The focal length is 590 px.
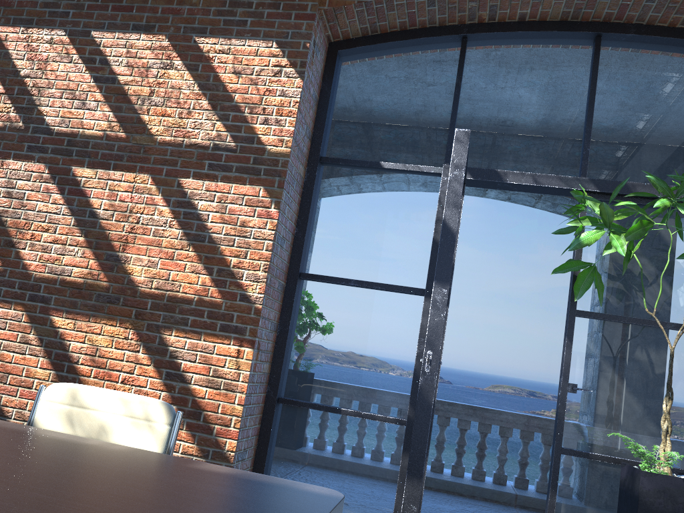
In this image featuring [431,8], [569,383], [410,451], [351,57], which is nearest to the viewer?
[410,451]

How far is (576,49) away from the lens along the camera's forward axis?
12.9ft

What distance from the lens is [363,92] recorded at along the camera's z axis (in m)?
4.16

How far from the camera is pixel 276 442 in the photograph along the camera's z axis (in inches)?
151

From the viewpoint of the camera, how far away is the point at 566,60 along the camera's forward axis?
3.94 m

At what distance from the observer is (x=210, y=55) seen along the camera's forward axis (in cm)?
387

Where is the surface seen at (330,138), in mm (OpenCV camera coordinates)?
(-77, -989, 4137)

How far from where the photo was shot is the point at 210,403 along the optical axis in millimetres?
3467

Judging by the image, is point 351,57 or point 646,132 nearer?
point 646,132

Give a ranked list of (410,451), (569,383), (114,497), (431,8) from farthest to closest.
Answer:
(431,8) → (569,383) → (410,451) → (114,497)

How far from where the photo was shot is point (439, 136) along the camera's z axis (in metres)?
4.00

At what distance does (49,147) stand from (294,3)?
1892 millimetres

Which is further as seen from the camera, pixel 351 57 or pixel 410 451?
pixel 351 57

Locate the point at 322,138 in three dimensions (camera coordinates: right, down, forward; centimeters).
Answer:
(-13, -97, 407)

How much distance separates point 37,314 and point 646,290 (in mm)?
3800

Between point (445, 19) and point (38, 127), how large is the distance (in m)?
2.84

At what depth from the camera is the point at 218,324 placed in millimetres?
3541

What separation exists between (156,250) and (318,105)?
1486 mm

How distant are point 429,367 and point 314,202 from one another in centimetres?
162

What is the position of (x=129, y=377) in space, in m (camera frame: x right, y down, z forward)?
(-1.28, 0.59, 3.58)

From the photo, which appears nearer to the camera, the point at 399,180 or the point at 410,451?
the point at 410,451

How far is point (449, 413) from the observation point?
6.89 metres

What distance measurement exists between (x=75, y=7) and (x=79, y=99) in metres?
0.70
